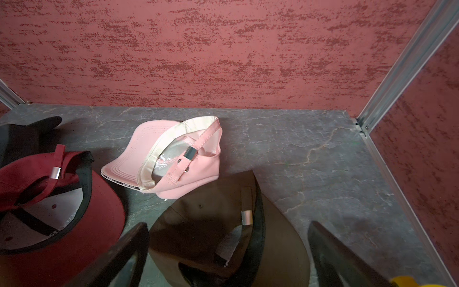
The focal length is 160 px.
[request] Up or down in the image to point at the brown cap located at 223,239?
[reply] Down
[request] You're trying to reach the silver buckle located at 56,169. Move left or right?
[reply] Left
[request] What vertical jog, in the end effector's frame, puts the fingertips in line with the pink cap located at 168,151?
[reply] Down 4.5 in
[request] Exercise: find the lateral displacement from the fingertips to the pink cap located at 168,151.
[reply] Left 5.9 in
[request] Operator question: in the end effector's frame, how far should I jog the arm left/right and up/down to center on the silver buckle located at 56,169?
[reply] Left 12.8 in and down 3.8 in
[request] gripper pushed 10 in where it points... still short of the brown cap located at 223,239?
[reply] No
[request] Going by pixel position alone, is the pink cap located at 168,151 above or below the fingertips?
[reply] Above
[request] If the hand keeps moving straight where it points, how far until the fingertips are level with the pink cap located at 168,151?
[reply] Approximately 11.2 in
